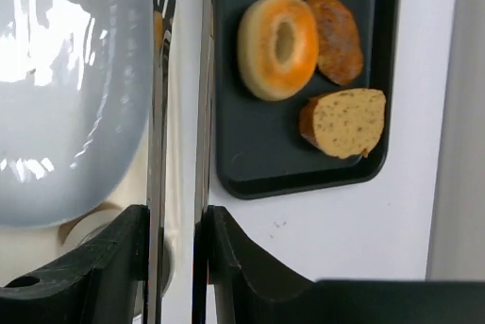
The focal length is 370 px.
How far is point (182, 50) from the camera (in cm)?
33.9
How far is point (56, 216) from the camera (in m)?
0.28
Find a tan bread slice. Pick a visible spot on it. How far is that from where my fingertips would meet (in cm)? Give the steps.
Where the fingertips would meet: at (176, 214), depth ~ 14.9 cm
Tan bread slice: at (341, 122), depth ~ 40.7 cm
Forward = object depth - fingertip depth = 40.7 - 14.9 = 25.8 cm
Right of the fingertips ~ 17.1 cm
Down from the fingertips ~ -6.8 cm
Distance = sqrt(forward**2 + right**2 + down**2) = sqrt(25.8**2 + 17.1**2 + (-6.8)**2) = 31.7 cm
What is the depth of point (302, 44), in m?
0.35
